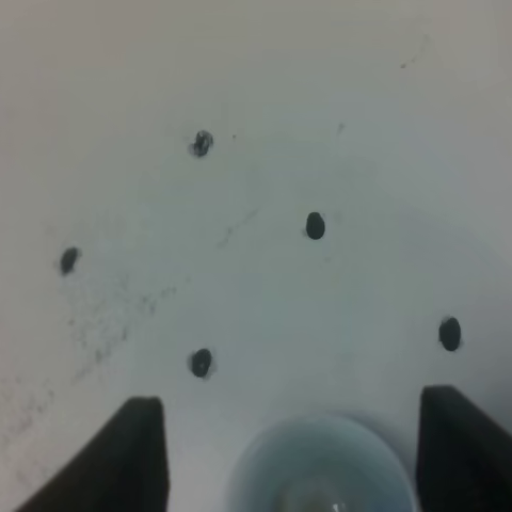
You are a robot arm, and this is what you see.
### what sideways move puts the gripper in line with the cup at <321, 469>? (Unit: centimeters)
right 1.6

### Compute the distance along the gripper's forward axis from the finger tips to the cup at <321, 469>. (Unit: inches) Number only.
3.1

